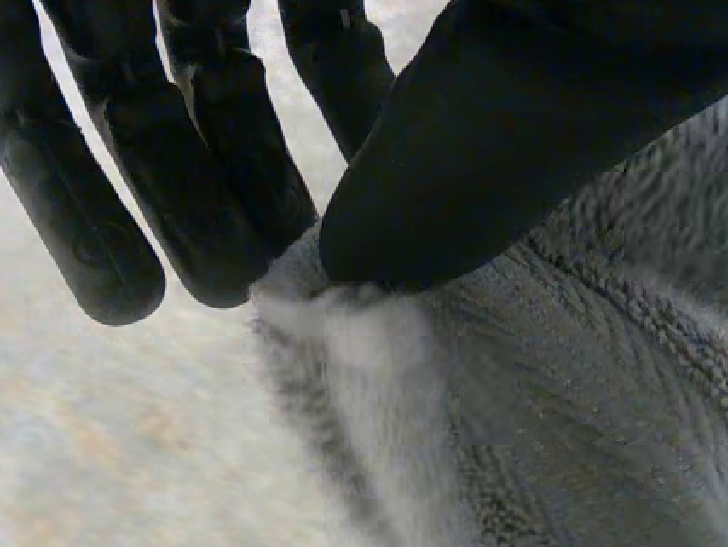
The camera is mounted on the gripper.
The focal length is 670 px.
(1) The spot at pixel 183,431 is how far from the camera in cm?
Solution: 62.8cm
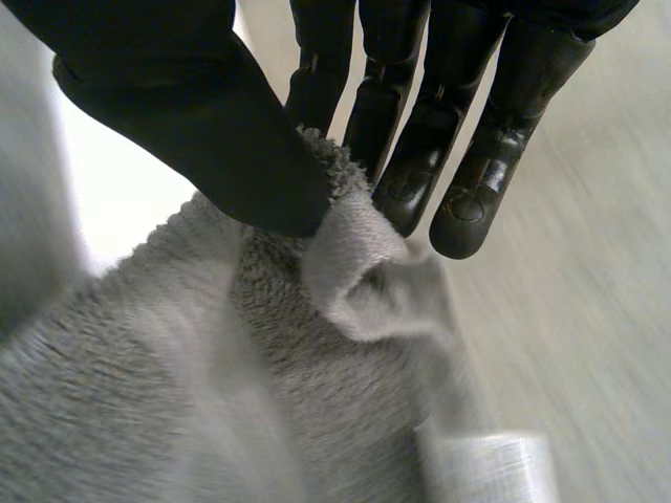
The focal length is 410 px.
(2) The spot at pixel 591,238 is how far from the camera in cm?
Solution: 55.5cm
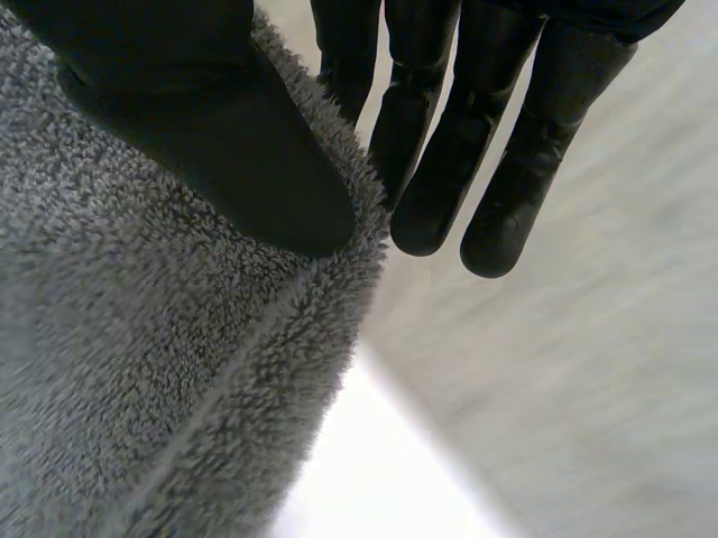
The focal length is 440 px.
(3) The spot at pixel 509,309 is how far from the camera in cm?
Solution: 54.1cm
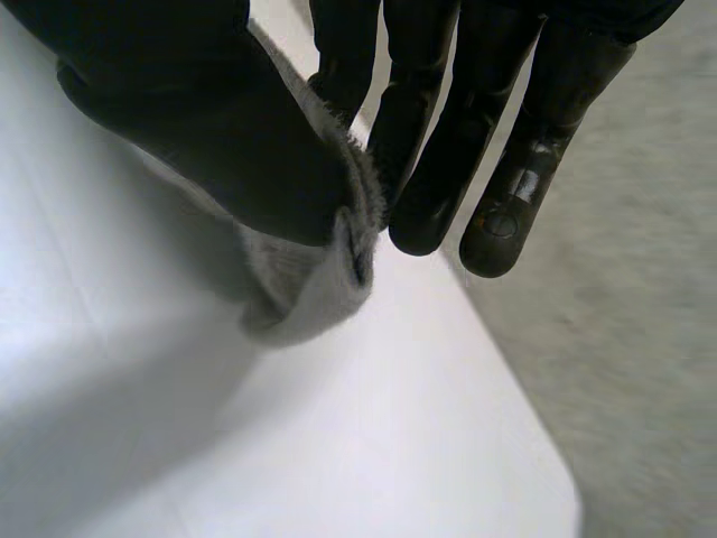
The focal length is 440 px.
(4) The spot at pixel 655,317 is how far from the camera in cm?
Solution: 57.1cm
